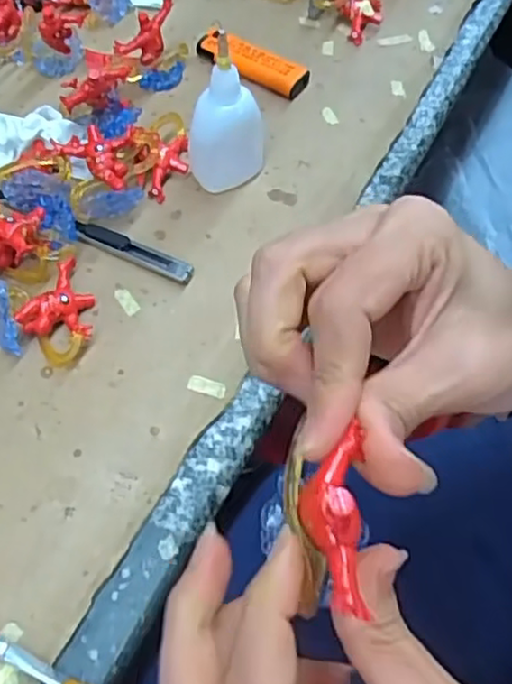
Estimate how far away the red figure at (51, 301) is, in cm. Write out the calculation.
Edges: (72, 256), (72, 335)
Real size ≈ 4.1 cm
Size in pixels = 335 − 256 = 79 px
Focal length ≈ 680 px
Distance = focal length × real size / size in pixels = 680 × 4.1 / 79 = 35.3 cm
